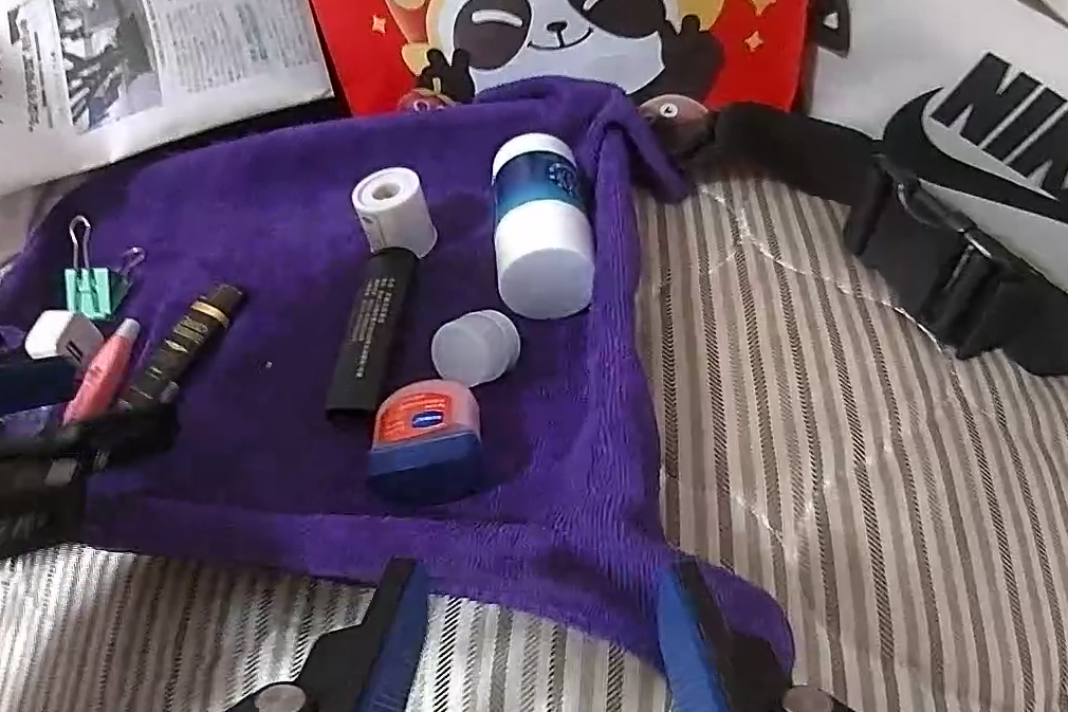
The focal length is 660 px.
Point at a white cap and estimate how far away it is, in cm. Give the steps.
Location: (474, 348)
Endpoints: (434, 364), (518, 333)
Apparent span = sqrt((518 - 434)**2 + (364 - 333)**2) = 90 px
Physical span ~ 2.9 cm
Depth = focal length * physical span / apparent span = 660 * 2.9 / 90 = 21.3 cm
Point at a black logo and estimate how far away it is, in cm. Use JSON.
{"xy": [1008, 114], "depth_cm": 18.3}
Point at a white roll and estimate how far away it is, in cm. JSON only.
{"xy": [391, 210], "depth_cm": 24.2}
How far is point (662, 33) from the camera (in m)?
0.25
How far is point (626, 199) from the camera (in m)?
0.23
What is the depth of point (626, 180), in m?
0.23
